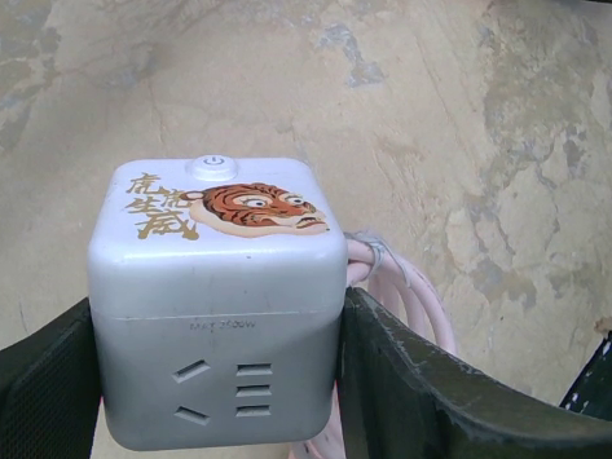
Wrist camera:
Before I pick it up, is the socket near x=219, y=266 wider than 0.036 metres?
Yes.
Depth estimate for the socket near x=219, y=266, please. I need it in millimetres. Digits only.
113
